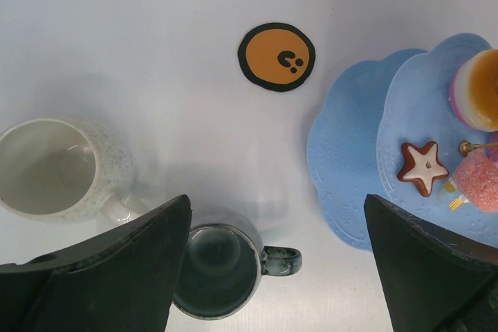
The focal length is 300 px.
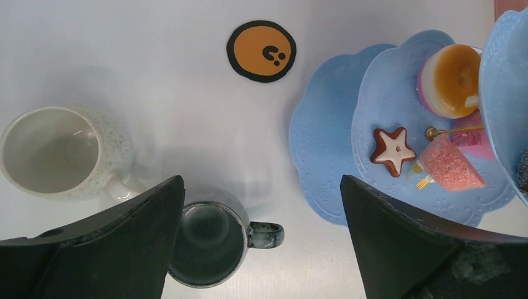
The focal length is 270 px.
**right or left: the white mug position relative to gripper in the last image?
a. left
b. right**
a. left

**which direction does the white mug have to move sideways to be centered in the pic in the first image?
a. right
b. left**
a. right

